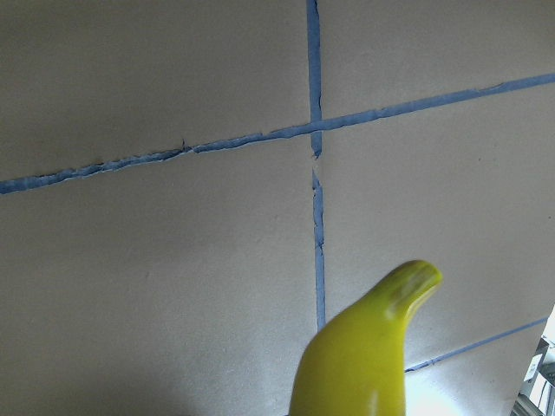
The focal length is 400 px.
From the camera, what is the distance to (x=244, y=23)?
28.2 cm

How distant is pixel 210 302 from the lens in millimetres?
392

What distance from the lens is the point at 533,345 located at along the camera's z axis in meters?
0.680

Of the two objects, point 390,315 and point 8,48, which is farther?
point 8,48

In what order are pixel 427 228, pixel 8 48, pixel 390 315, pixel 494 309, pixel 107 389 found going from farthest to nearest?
1. pixel 494 309
2. pixel 427 228
3. pixel 107 389
4. pixel 8 48
5. pixel 390 315

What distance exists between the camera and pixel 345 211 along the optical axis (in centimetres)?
39.5

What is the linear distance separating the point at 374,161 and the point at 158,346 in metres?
0.275

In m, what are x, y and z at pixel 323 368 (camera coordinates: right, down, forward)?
(0.018, 0.065, 0.165)

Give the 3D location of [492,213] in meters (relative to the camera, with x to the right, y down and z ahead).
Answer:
(0.252, 0.004, 0.474)

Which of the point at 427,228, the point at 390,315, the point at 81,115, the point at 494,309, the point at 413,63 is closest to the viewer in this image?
the point at 390,315

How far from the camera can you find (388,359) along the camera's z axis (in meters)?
0.166

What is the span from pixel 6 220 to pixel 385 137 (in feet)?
1.029

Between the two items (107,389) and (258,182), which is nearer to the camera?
(258,182)

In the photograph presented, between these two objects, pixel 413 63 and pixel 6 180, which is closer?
pixel 6 180

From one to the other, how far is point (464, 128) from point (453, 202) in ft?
0.280

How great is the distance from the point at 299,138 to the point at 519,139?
0.255 m

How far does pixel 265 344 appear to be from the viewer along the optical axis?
450mm

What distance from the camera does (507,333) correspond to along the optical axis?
628 millimetres

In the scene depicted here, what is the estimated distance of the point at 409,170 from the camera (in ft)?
1.306

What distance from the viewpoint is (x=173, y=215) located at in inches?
13.16

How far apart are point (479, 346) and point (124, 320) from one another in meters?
0.526

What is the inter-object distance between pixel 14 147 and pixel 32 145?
0.011 metres

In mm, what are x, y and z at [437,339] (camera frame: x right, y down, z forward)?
(224, 181, 565)
